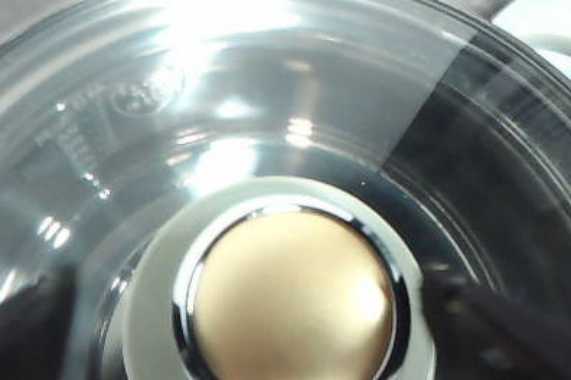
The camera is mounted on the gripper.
the gold-capped knob at (287, 308) lateral offset from jaws - right by 0.007m
distance camera to the gold-capped knob at (287, 308) - 0.130m
up-down alignment to the gold-capped knob at (287, 308), tool frame - down by 0.004m
